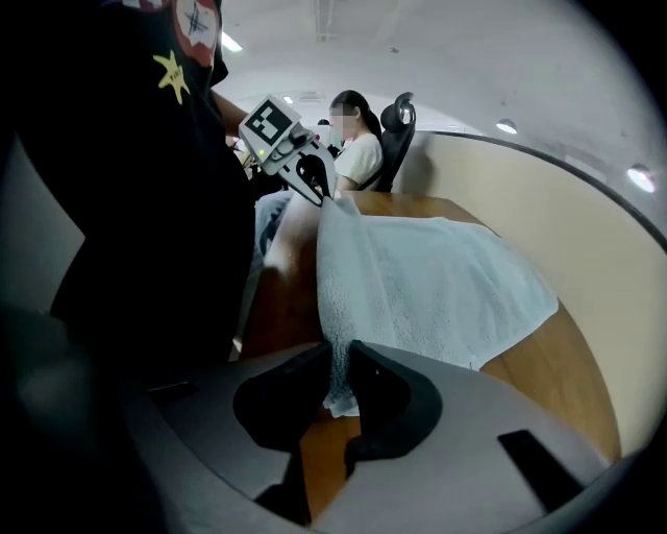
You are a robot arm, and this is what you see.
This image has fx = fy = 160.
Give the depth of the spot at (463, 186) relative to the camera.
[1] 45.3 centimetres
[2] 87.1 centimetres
[1] 45.3 centimetres
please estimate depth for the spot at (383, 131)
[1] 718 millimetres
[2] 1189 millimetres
[1] 718 millimetres
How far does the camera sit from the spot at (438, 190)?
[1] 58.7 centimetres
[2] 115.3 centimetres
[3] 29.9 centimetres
[1] 58.7 centimetres
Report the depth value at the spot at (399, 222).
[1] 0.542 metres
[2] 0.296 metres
[2] 0.296 metres
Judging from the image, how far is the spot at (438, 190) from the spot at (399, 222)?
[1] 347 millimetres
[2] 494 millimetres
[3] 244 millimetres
[2] 494 millimetres
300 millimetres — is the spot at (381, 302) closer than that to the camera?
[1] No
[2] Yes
[2] Yes
